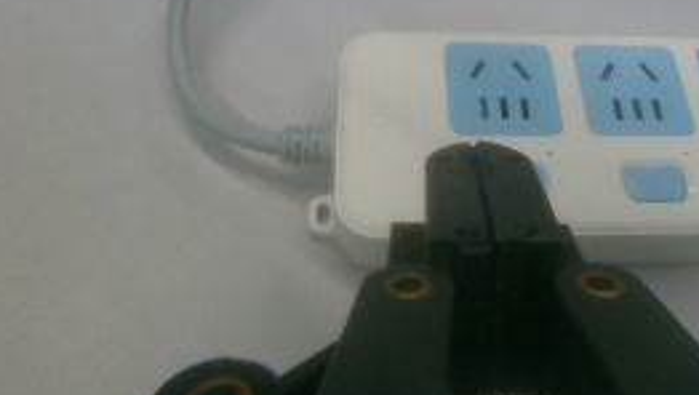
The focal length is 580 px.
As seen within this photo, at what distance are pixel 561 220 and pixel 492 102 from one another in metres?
0.041

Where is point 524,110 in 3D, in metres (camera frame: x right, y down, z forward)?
(0.053, -0.026, 0.169)

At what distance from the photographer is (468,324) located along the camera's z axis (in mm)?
79

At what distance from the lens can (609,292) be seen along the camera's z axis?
2.68 inches

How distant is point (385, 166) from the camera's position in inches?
6.44

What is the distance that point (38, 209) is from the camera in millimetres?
194

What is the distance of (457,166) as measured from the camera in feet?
0.344

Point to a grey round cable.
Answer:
[182,6]

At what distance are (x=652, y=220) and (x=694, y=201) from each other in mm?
15

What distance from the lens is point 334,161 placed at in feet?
0.554

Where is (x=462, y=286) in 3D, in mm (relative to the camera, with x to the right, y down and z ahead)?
(16, 12, 79)

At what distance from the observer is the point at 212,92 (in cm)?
21.1

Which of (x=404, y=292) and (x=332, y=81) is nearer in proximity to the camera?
(x=404, y=292)

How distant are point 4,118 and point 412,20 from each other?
0.147 meters

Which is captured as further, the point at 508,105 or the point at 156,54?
the point at 156,54

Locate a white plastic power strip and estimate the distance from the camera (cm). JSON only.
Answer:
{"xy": [609, 153], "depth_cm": 16.2}

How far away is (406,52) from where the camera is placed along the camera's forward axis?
17.9cm

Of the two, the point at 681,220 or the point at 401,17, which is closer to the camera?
the point at 681,220

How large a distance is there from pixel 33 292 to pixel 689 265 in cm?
20.2
